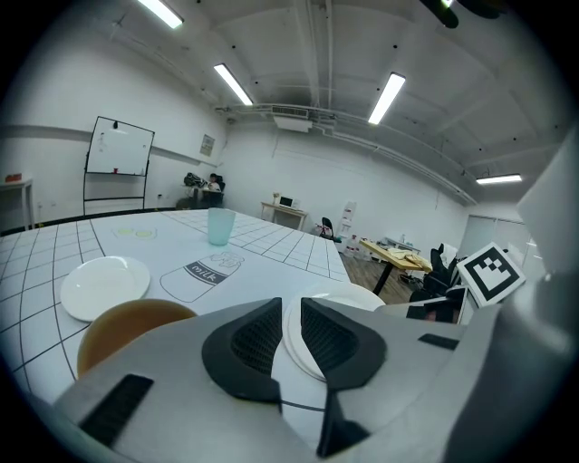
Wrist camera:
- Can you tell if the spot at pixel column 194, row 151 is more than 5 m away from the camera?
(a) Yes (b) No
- (b)
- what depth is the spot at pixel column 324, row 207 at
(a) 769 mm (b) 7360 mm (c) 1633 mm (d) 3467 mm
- (d)
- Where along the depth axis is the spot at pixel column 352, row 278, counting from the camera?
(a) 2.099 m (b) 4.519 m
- (a)
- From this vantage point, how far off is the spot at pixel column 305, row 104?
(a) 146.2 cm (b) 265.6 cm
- (b)
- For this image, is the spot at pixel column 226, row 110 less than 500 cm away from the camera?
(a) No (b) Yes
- (b)
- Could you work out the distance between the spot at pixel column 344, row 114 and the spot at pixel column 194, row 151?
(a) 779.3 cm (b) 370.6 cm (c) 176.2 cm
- (b)
